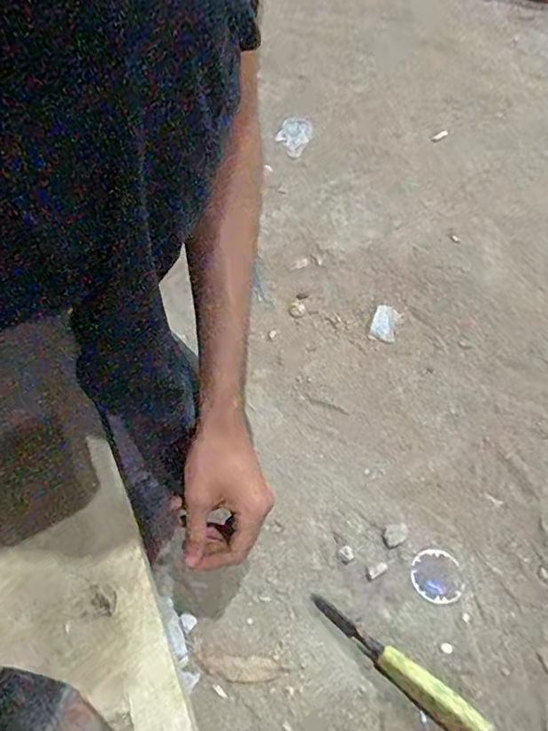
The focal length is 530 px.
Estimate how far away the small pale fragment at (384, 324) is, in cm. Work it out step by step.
Edges: (390, 306), (379, 340)
Actual size ≈ 4.9 cm
Apparent size = √((390 − 379)² + (340 − 306)²) = 36 px
Depth = focal length × actual size / apparent size = 530 × 4.9 / 36 = 72.1 cm
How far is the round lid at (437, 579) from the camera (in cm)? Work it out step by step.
Edges: (437, 548), (437, 605)
Actual size ≈ 6.1 cm
Apparent size = 605 − 548 = 57 px
Depth = focal length × actual size / apparent size = 530 × 6.1 / 57 = 56.7 cm
